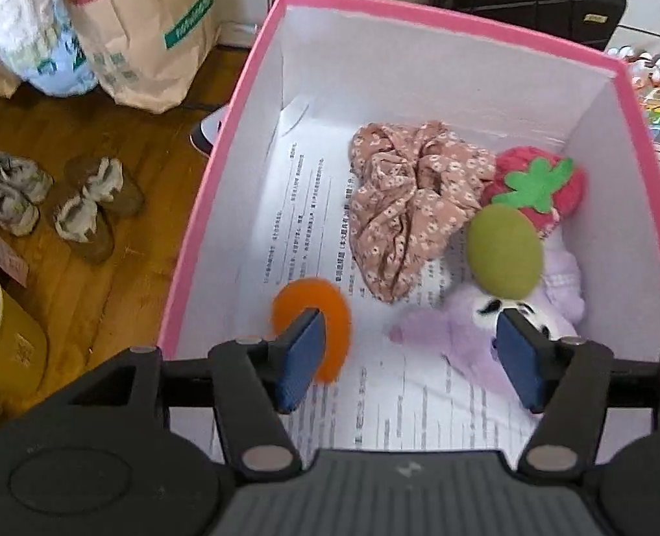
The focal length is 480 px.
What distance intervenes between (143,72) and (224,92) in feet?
1.055

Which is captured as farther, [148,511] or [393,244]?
[393,244]

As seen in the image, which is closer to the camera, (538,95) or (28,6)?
(538,95)

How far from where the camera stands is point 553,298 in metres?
0.245

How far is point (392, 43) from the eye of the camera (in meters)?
0.247

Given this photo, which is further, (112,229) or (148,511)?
(112,229)

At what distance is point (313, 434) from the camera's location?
239mm

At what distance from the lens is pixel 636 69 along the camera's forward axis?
1004mm

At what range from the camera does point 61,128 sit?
1112 millimetres

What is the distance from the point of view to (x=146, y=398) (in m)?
0.083

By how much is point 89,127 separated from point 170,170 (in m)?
0.292

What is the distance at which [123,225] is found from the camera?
3.357ft

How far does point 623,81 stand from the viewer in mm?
222

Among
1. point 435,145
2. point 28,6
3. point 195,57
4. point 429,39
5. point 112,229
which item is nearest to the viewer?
point 429,39

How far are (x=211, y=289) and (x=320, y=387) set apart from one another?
0.084m

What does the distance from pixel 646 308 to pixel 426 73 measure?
17.9 cm

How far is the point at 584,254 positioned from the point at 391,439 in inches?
6.16

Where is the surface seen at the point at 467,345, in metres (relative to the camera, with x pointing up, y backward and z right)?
(-0.039, -0.233, 0.067)

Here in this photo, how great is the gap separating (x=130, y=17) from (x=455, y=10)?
1.959 feet

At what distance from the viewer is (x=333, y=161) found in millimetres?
308

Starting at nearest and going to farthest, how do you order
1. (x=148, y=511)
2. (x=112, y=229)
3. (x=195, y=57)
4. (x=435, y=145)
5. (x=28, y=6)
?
(x=148, y=511), (x=435, y=145), (x=28, y=6), (x=195, y=57), (x=112, y=229)

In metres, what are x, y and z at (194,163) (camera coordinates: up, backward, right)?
(0.236, -1.088, -0.322)

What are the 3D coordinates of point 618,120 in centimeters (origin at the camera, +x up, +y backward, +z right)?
(8.0, -22.7, 16.0)
